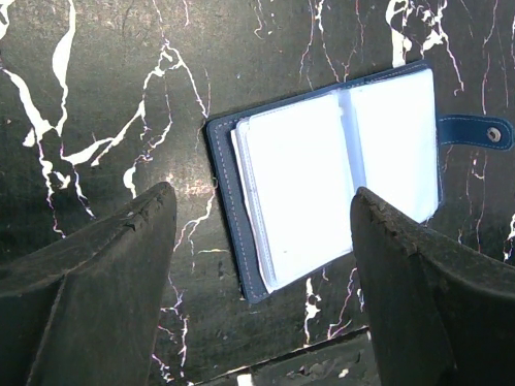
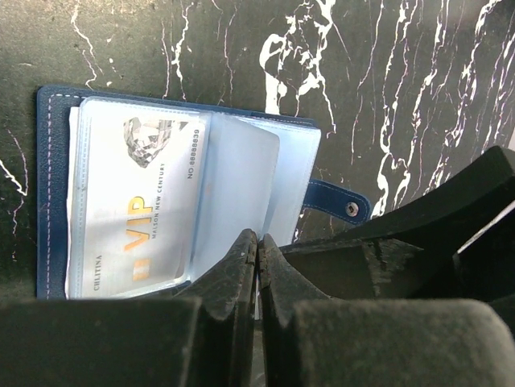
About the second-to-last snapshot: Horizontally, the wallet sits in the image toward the right.
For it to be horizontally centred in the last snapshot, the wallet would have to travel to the right.
